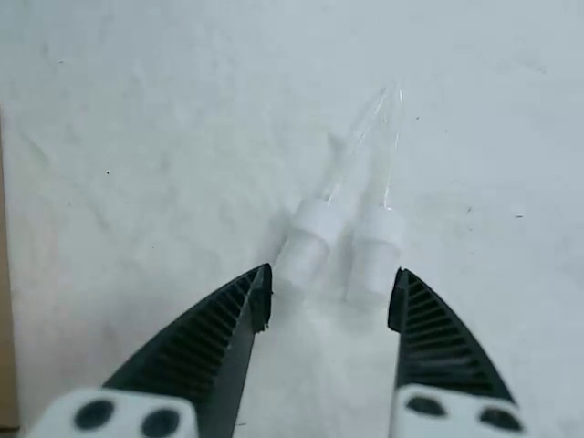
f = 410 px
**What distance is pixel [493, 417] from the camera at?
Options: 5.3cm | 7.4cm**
7.4cm

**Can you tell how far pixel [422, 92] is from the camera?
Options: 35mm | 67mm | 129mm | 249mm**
249mm

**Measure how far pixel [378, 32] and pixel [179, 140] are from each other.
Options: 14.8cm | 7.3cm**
14.8cm

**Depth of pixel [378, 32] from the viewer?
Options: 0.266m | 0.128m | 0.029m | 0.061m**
0.266m

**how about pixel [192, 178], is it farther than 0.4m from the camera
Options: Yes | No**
No

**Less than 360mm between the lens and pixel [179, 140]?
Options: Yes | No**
Yes

